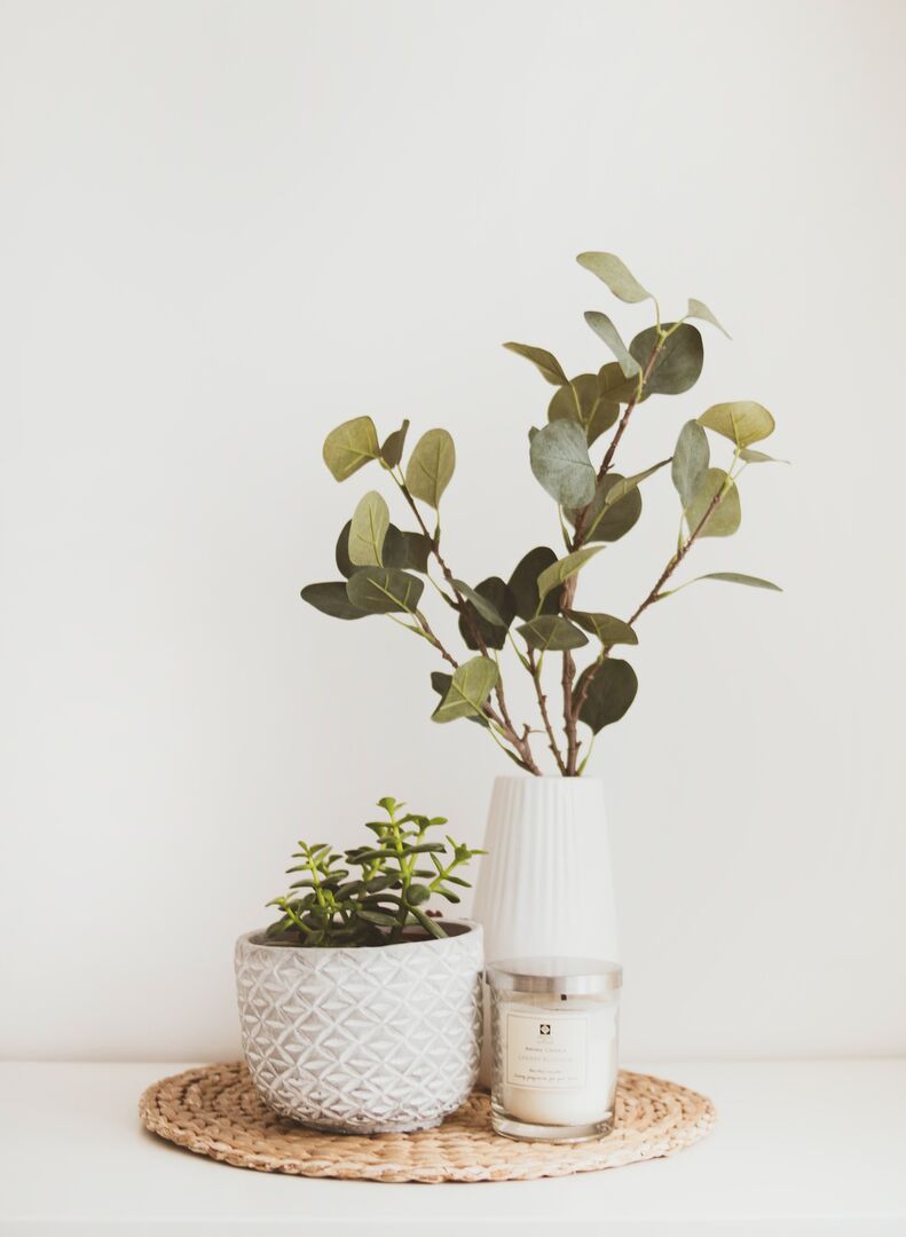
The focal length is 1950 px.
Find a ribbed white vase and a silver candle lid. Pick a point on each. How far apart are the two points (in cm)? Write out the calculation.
Ribbed white vase: at (545, 875), depth ~ 126.6 cm
Silver candle lid: at (554, 975), depth ~ 116.5 cm
Difference in the image plane ~ 4.7 cm
Depth difference = 126.6 - 116.5 = 10.1 cm
Total distance = sqrt(difference in the image plane**2 + depth difference**2) = sqrt(4.7**2 + 10.1**2) = 11.1 cm
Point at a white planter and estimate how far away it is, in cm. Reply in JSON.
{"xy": [364, 1030], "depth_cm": 115.2}
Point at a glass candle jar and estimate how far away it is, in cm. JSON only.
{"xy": [553, 1047], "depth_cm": 115.6}
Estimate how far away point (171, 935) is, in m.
1.42
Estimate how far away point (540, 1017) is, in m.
1.16
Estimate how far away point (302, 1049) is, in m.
1.16
